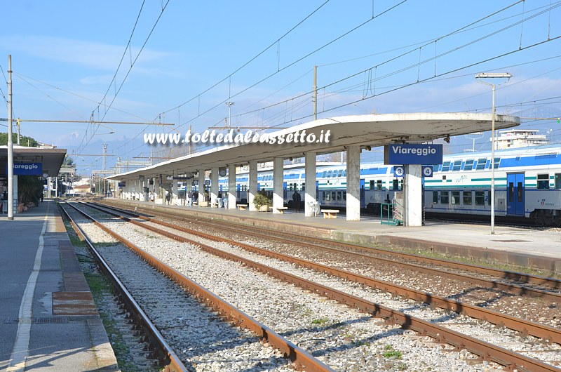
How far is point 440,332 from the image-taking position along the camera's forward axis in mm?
7875

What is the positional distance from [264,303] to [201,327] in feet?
6.33

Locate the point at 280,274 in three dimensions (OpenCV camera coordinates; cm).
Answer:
(-1, 198, 1353)

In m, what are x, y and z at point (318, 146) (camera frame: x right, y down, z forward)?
(2.04, -2.15, 32.88)

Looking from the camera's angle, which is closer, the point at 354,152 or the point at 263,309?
the point at 263,309

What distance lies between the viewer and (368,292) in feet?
38.2

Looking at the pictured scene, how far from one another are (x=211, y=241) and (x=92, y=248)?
4.81 m

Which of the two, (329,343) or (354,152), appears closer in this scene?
(329,343)

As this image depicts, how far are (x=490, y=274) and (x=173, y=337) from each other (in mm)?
8530

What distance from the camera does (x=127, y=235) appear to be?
88.9ft

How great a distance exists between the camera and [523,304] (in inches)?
411

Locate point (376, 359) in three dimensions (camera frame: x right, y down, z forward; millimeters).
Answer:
(1129, 2032, 7086)

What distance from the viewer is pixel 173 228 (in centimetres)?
3152

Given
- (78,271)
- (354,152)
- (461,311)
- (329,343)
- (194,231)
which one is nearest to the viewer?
(329,343)

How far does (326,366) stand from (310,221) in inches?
1038

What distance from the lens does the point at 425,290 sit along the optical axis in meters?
11.8

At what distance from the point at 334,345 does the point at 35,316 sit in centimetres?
418

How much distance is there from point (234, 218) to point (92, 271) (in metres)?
23.6

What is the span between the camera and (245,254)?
62.0 feet

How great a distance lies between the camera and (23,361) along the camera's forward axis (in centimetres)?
621

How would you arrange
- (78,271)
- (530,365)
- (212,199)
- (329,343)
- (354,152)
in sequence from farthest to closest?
(212,199), (354,152), (78,271), (329,343), (530,365)

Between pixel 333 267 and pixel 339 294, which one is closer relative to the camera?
pixel 339 294

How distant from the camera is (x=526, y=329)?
8.26 meters
